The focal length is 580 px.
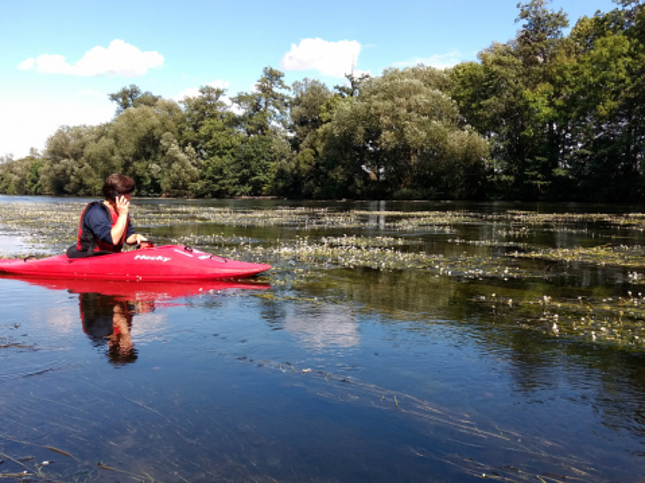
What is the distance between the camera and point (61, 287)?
11.5 meters

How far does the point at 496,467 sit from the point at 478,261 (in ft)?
33.8

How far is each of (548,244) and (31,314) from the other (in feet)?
47.9

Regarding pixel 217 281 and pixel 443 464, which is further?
pixel 217 281

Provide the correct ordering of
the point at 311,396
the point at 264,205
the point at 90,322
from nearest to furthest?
the point at 311,396, the point at 90,322, the point at 264,205

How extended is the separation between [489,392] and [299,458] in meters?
2.15

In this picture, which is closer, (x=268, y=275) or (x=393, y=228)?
(x=268, y=275)

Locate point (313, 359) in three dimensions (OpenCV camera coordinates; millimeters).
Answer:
(-106, 1363, 6654)

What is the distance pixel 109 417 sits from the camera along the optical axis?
5.13 m

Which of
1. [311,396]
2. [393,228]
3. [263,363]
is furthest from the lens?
[393,228]

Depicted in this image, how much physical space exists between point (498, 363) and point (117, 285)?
7.81 m

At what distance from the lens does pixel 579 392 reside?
5.48m

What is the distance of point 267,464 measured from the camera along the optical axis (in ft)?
14.1

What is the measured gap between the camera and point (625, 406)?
515cm

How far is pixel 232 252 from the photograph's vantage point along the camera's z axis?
1610cm

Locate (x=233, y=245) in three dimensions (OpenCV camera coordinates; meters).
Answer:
(-2.74, 0.12, 17.95)

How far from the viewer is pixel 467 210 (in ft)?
135

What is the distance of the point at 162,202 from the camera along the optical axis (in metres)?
65.1

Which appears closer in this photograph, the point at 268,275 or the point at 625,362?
the point at 625,362

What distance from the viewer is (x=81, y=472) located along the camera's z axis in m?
4.21

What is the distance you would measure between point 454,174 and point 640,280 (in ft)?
168

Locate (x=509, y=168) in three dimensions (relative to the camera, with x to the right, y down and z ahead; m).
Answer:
(20.15, -7.83, 61.39)

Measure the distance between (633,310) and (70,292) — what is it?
9.66 metres
